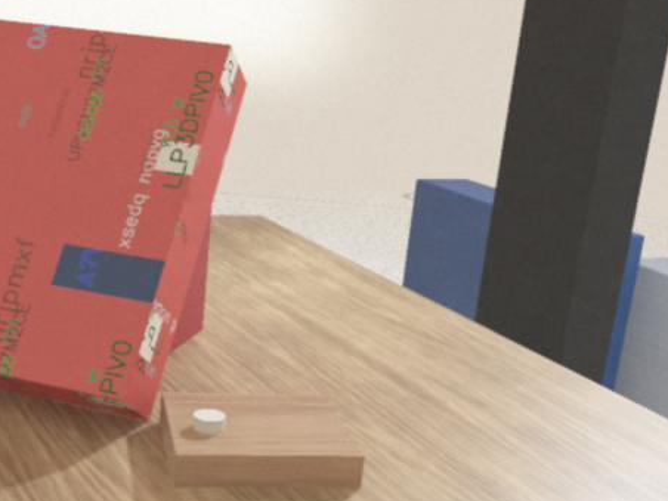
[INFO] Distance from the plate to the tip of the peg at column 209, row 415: 0.7 centimeters
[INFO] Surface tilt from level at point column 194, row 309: 90 degrees
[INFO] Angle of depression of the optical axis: 13 degrees
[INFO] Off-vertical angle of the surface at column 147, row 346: 2 degrees
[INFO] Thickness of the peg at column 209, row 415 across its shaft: 1.7 centimeters
